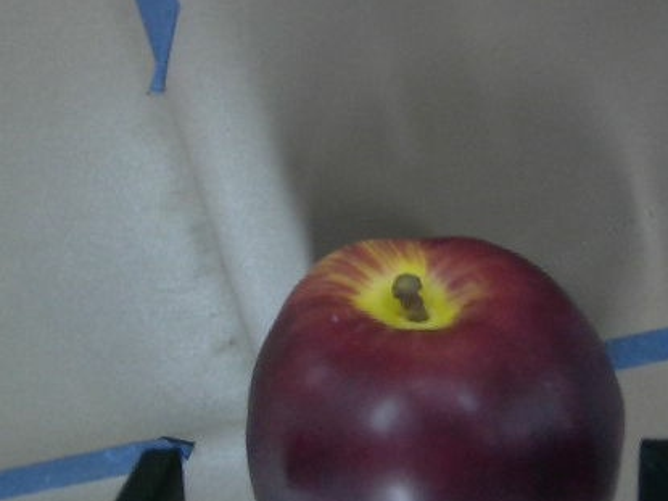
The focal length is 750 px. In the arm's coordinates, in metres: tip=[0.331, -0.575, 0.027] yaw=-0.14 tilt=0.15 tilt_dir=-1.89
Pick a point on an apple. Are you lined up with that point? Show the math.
Apple: at (435, 403)
Spot straight below the gripper: (406, 461)
Offset right in the image ≈ 0.005 m
Offset up in the image ≈ 0.024 m
Image right, in the arm's axes = (cos(yaw), sin(yaw)) = (cos(-0.14), sin(-0.14)) = (0.990, -0.140)
Image up, in the arm's axes = (-sin(yaw), cos(yaw)) = (0.140, 0.990)
Move = offset right × image right + offset up × image up = 0.005 × (0.990, -0.140) + 0.024 × (0.140, 0.990) = (0.008, 0.023) m
Target = tip + move = (0.331, -0.575) + (0.008, 0.023) = (0.339, -0.552) m
Length of the move = √(0.008² + 0.023²) = 0.024 m
Lined up (within 0.02 m)? 0.024 ≥ 0.02, so no
